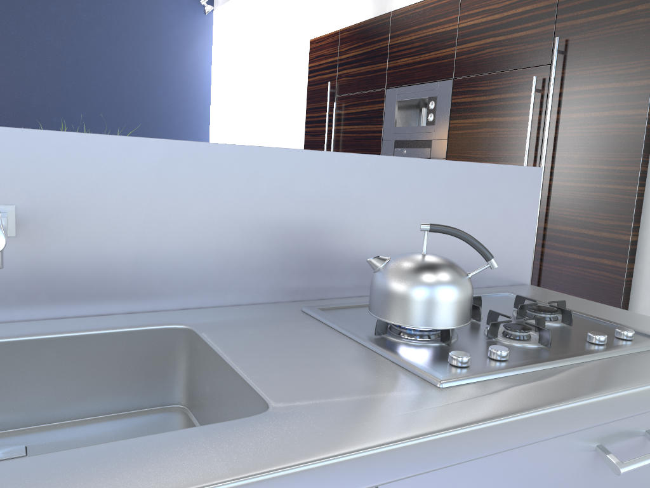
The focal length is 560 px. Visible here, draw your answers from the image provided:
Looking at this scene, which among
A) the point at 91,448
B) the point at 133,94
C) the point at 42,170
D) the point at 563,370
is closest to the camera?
the point at 91,448

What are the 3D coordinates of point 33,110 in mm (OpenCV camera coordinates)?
(-3456, -1583, 6669)

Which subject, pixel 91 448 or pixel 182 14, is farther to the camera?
pixel 182 14

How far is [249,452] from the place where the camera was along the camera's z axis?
2.27 ft

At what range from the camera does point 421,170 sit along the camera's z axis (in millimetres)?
1604

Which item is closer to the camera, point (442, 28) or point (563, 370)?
point (563, 370)

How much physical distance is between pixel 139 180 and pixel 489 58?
293cm

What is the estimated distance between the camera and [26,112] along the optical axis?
664 centimetres

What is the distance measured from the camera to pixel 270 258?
141 cm

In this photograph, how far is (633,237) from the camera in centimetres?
278

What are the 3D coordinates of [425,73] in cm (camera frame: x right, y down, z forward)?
(73, -124, 411)

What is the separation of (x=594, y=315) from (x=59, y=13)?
23.2 ft

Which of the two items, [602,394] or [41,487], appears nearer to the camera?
[41,487]

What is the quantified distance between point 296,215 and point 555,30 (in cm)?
246

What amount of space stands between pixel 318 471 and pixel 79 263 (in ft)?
2.51

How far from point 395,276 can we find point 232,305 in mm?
451

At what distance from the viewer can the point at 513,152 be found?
340 centimetres

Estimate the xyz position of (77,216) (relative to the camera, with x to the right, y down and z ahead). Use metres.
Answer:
(-0.52, -0.06, 1.18)

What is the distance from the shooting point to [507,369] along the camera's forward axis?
1.02 m

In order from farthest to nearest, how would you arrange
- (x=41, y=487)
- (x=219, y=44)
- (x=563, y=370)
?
(x=219, y=44), (x=563, y=370), (x=41, y=487)

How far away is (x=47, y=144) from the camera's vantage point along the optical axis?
114cm

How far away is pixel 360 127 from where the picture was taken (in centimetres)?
487

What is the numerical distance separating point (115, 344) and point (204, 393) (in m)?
0.21
